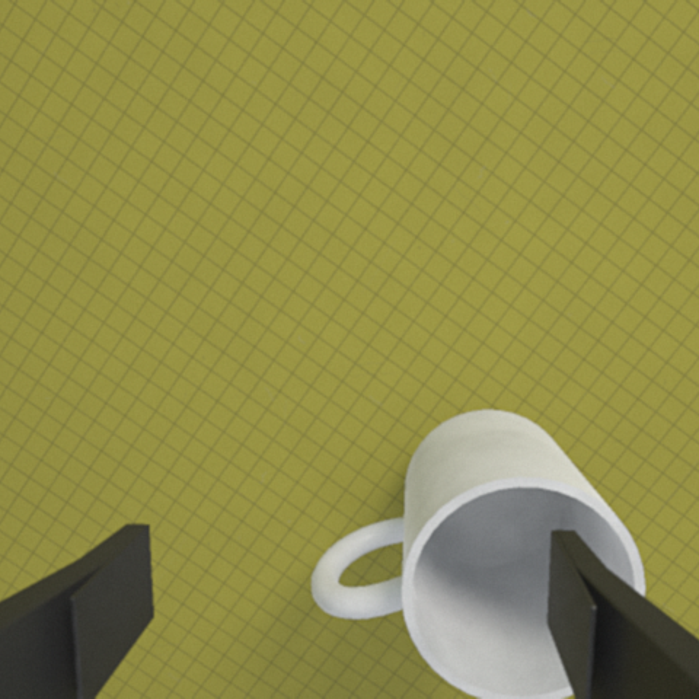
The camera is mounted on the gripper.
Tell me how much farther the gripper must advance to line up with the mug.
That'd be 13.1 centimetres.

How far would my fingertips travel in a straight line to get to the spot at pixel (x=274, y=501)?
14.9 centimetres in a straight line.

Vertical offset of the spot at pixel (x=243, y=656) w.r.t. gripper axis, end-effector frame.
It's 11.5 centimetres down.

